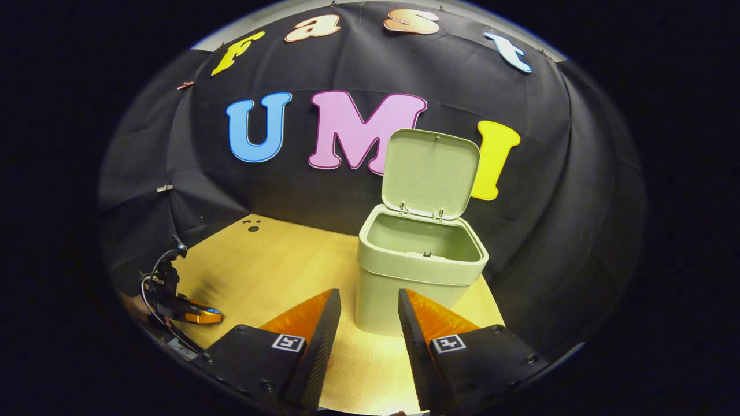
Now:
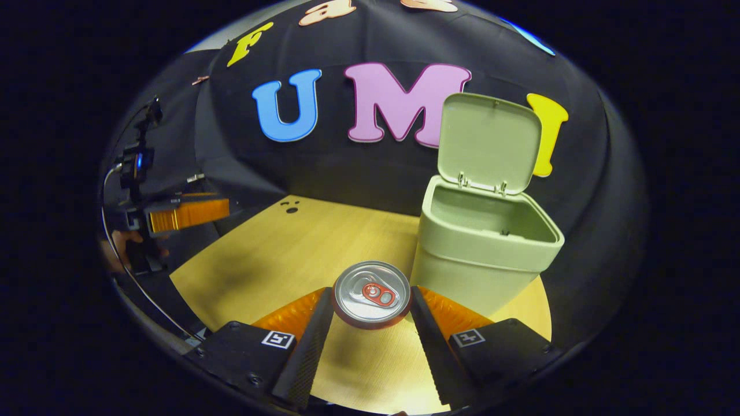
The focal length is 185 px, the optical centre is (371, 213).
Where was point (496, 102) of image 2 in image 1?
[438, 136]
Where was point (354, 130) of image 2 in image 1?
[314, 157]
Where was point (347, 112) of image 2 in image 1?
[309, 138]
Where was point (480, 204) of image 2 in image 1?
[420, 228]
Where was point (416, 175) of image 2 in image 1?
[368, 201]
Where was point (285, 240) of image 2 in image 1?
[246, 257]
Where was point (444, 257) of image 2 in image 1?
[383, 275]
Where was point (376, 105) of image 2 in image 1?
[335, 134]
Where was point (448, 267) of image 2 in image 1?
[386, 283]
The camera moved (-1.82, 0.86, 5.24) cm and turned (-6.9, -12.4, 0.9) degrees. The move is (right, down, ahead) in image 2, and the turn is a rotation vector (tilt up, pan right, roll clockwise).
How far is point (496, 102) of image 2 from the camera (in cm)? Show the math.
In image 1: (438, 136)
Lens distortion: too large to triangulate
Depth by eye ≈ 19.9 cm
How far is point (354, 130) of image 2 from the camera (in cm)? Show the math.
In image 1: (314, 157)
Lens distortion: too large to triangulate
Depth by eye ≈ 51.2 cm
